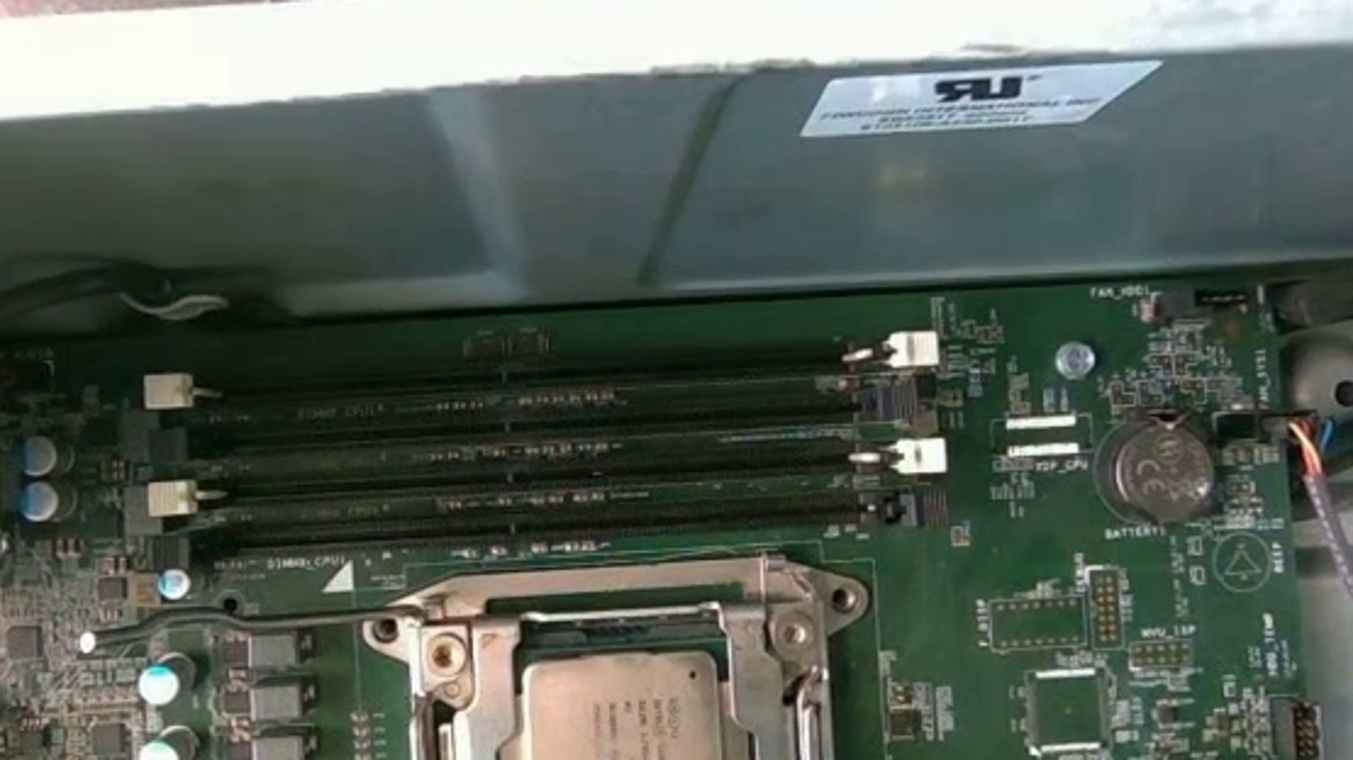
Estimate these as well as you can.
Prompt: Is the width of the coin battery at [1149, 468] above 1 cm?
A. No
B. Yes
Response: B

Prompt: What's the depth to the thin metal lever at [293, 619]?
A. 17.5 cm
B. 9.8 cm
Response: A

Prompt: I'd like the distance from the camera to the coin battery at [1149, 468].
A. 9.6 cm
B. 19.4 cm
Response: B

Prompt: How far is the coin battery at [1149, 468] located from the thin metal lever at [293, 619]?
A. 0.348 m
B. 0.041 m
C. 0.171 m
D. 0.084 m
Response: C

